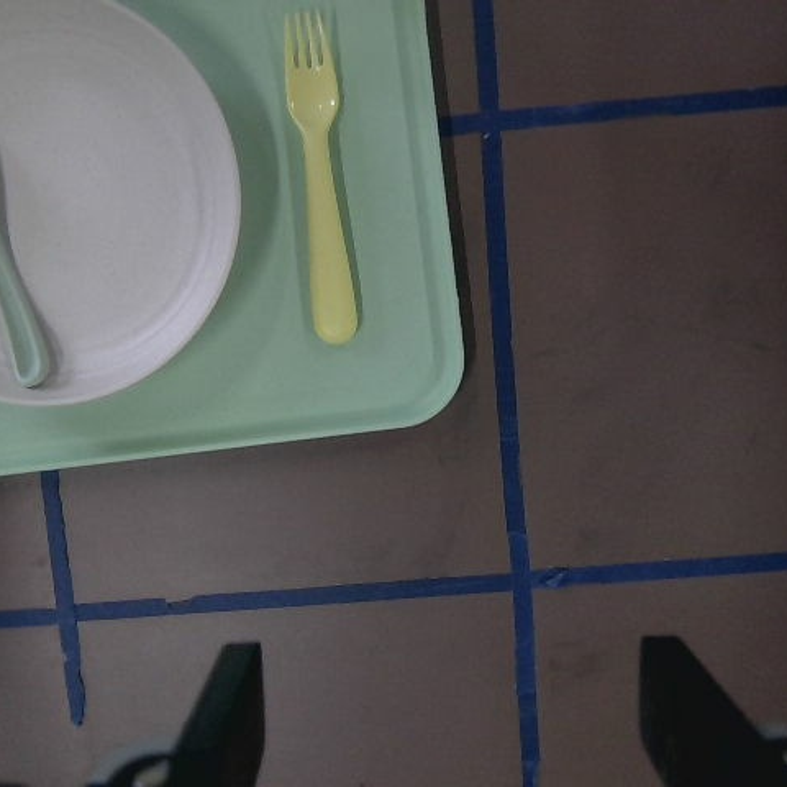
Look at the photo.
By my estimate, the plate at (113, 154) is 15 inches from the camera.
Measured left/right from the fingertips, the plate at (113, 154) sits 6 inches left.
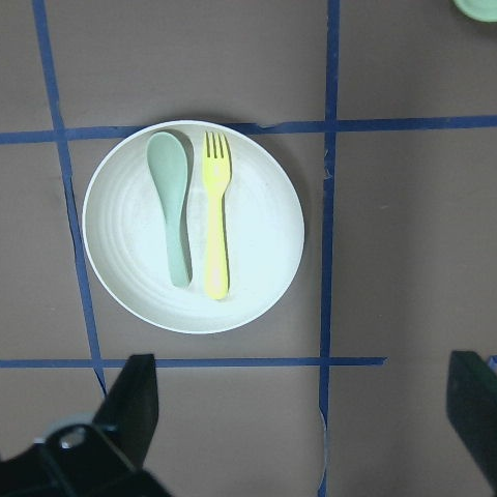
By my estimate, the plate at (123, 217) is 18 inches from the camera.
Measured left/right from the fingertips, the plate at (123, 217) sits 6 inches left.
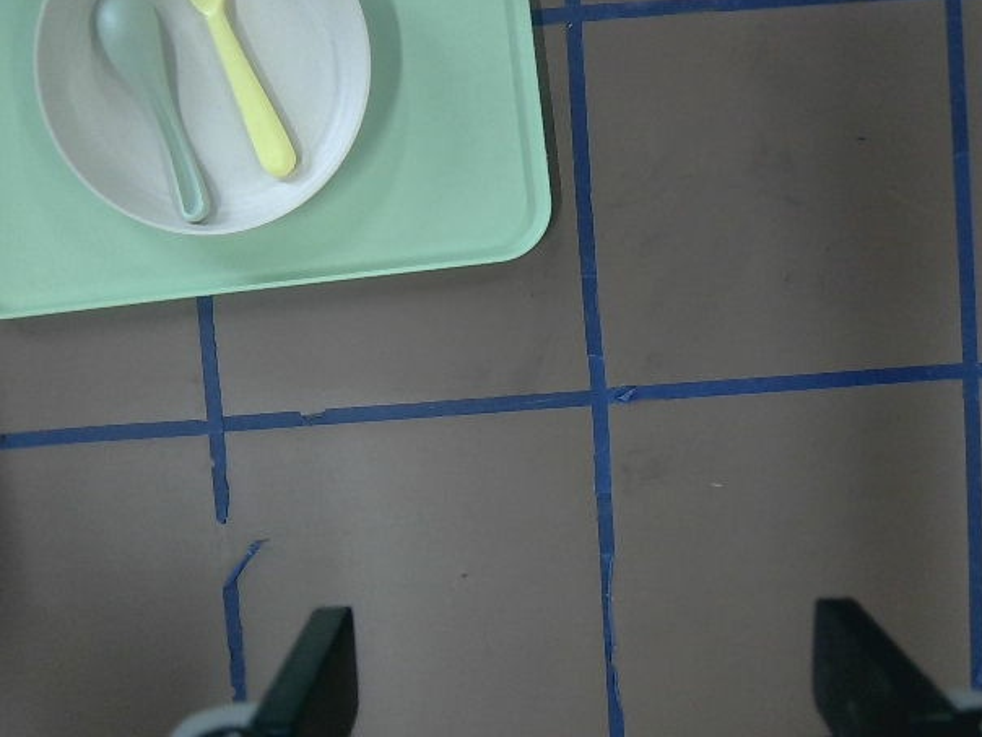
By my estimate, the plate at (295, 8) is 18 inches from the camera.
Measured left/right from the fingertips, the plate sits 6 inches left.
